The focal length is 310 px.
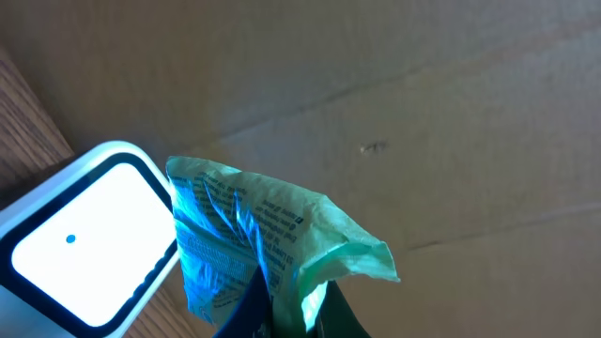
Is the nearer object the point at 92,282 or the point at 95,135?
the point at 92,282

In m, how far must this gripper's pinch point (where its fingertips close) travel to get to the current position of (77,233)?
0.119

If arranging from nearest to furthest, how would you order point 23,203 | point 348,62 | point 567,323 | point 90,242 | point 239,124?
1. point 23,203
2. point 90,242
3. point 348,62
4. point 239,124
5. point 567,323

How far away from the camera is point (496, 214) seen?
22.7 centimetres

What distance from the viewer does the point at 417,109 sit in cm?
20.6

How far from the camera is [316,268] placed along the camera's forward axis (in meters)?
0.067

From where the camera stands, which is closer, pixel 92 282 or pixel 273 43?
pixel 92 282

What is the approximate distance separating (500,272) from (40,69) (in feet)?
1.279

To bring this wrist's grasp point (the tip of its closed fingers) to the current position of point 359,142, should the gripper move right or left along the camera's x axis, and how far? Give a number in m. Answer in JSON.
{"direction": "right", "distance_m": 0.044}

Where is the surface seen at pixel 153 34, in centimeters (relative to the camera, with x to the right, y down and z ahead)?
(-9.9, -9.2, 20.8)

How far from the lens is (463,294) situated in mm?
257

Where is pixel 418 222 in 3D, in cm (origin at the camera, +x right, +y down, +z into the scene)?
(9.4, 4.3, 23.7)

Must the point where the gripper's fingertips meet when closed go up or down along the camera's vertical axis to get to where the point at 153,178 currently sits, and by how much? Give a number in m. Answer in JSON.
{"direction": "up", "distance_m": 0.028}

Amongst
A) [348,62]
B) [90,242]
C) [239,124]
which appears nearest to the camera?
[90,242]

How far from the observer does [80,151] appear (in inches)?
9.60

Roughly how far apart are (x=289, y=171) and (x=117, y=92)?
0.141 m

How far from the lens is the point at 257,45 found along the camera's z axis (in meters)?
0.203

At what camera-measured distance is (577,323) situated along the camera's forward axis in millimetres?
255

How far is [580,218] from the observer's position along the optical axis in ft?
0.724

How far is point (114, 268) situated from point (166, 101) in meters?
0.120

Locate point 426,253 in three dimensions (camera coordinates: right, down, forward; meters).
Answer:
(0.105, 0.070, 0.246)

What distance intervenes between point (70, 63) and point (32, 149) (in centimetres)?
6.8

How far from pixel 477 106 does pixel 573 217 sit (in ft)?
0.378

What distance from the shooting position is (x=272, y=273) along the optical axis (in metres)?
0.070

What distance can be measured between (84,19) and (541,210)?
354 millimetres

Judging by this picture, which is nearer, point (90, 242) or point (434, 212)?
point (90, 242)

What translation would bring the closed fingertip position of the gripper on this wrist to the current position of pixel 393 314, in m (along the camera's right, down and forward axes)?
(0.087, 0.097, 0.178)
